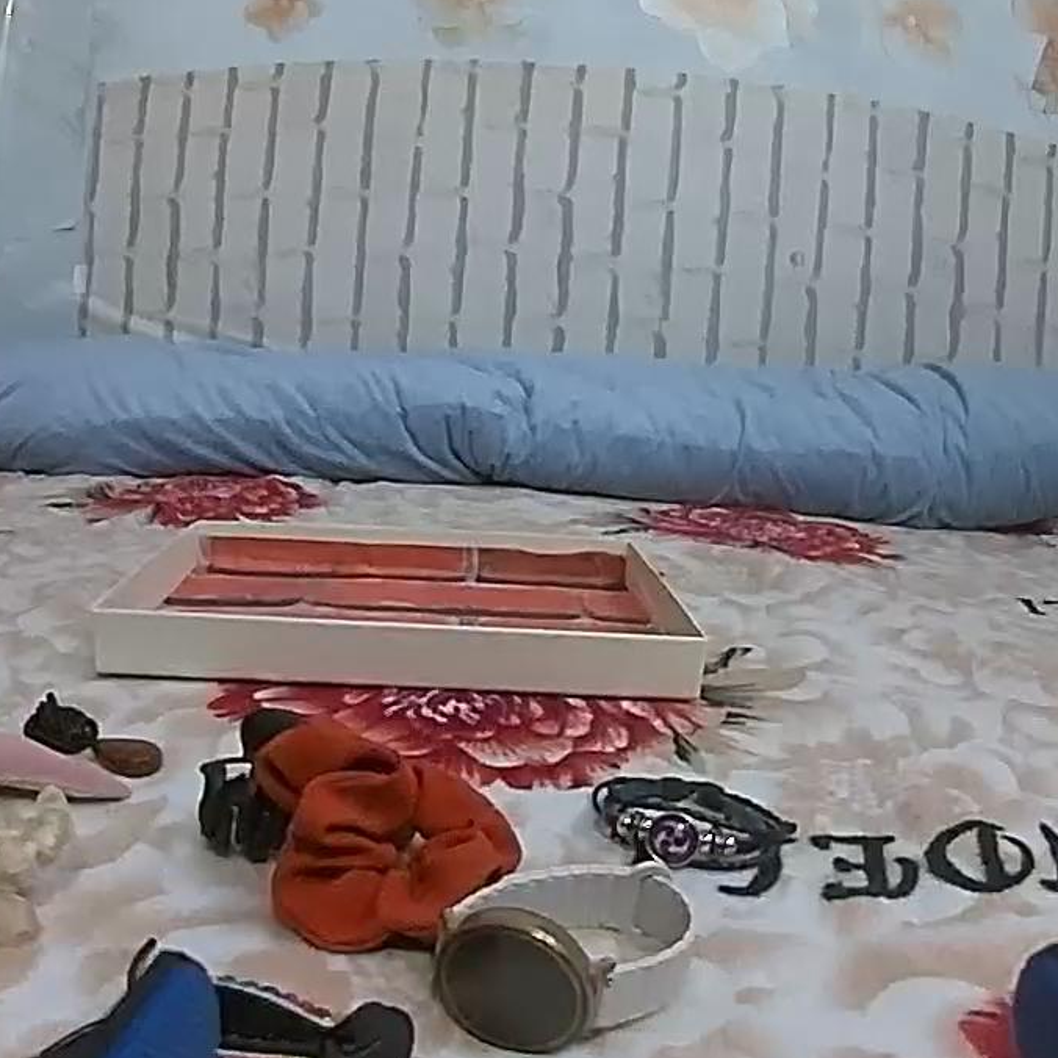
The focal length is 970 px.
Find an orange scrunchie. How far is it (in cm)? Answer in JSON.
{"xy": [385, 845], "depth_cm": 28.7}
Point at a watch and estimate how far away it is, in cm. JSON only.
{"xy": [525, 980], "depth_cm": 24.2}
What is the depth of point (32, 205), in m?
1.30
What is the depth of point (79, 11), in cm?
119.2
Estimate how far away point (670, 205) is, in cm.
139.6
